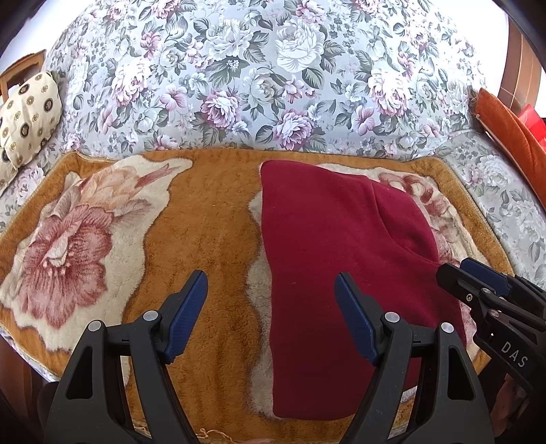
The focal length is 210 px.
### delta depth point <378, 146> vs point <206, 245> in cm? Number only.
16.8

### delta depth point <130, 225> vs point <125, 354> in cm? Number only.
20.1

### delta depth point <291, 194> vs point <318, 364> in cm? Number only.
10.0

### Find the distance between point <397, 158> and the camera. Measure in cm. Number only.
42.6

### what's the real distance point <291, 194> to point <125, 354>
Measure in cm. Number only.
19.6

